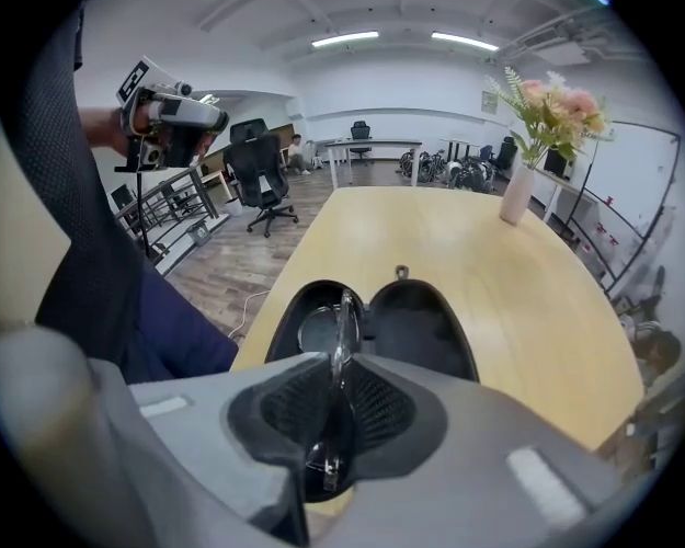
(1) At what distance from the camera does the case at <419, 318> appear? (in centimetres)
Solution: 15.1 centimetres
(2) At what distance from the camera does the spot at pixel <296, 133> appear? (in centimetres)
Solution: 388.9 centimetres
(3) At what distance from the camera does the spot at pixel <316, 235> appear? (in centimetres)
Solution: 31.9 centimetres
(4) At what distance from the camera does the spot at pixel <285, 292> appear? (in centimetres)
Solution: 22.6 centimetres
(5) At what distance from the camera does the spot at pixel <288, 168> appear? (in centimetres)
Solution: 397.6 centimetres
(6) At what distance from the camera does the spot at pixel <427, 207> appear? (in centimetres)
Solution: 35.6 centimetres
